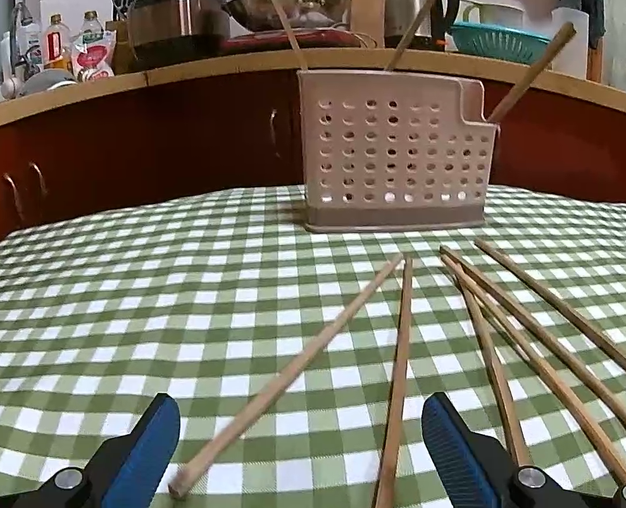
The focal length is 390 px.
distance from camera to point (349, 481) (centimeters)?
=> I'd estimate 13.9 centimeters.
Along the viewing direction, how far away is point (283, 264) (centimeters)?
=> It's about 31.0 centimeters away.
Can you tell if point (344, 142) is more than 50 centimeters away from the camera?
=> no
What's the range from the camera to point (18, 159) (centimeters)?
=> The camera is 51.7 centimeters from point (18, 159).
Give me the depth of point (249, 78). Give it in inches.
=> Roughly 29.3 inches.
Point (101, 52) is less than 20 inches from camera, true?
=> no
